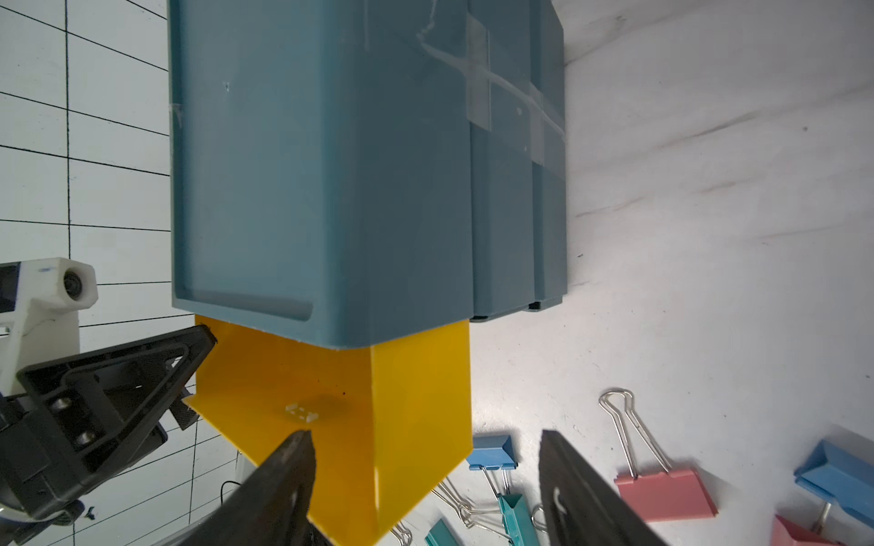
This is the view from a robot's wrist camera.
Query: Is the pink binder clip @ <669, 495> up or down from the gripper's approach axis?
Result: down
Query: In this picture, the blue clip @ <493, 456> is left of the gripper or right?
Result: right
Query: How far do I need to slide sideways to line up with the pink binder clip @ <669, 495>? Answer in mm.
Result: right 165 millimeters
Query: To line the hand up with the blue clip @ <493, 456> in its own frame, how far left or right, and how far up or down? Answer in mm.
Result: right 62 millimeters; down 182 millimeters
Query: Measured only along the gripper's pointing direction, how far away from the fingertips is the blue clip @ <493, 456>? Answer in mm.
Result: 122 millimeters
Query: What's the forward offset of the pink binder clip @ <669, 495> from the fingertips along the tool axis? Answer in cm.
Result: 6.2 centimeters
